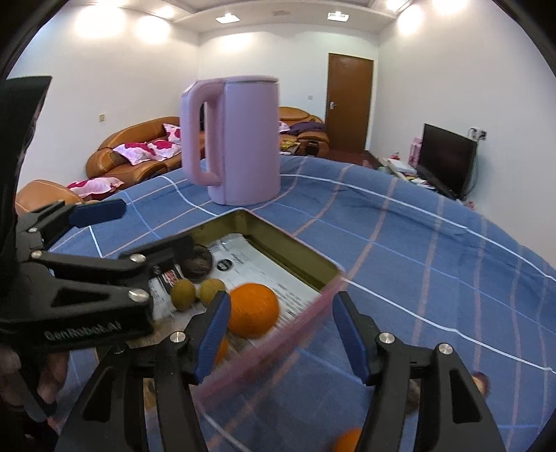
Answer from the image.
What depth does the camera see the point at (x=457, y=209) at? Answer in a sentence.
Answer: Looking through the camera, the point at (x=457, y=209) is about 25.2 centimeters away.
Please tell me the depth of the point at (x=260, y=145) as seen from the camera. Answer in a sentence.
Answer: From the lens, the point at (x=260, y=145) is about 31.9 centimeters away.
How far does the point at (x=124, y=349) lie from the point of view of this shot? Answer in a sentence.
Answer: The point at (x=124, y=349) lies at roughly 5.9 centimeters from the camera.
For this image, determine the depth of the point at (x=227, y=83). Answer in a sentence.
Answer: Measured from the camera, the point at (x=227, y=83) is 25.0 centimeters away.
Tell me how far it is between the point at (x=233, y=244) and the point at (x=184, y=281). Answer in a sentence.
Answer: The estimated distance from the point at (x=184, y=281) to the point at (x=233, y=244) is 8.9 centimeters.
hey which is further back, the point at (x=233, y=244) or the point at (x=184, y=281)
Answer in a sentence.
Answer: As for the point at (x=233, y=244) and the point at (x=184, y=281), the farther away is the point at (x=233, y=244).
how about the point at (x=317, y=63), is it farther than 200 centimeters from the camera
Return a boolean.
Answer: True
